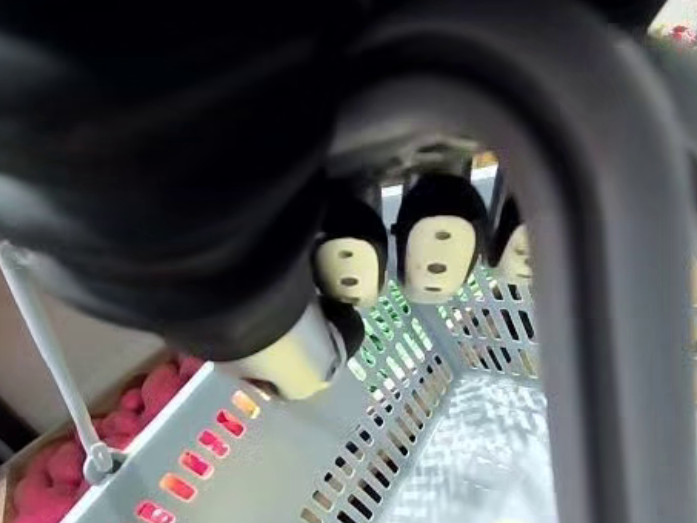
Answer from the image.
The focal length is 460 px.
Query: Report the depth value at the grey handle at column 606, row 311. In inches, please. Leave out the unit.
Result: 1.8
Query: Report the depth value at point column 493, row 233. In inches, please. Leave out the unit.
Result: 4.0
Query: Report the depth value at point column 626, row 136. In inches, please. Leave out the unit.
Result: 1.8
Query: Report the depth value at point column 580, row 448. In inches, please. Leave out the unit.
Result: 1.9
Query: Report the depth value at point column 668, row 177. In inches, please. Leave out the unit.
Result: 1.8
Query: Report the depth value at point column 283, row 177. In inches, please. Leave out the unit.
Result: 2.4
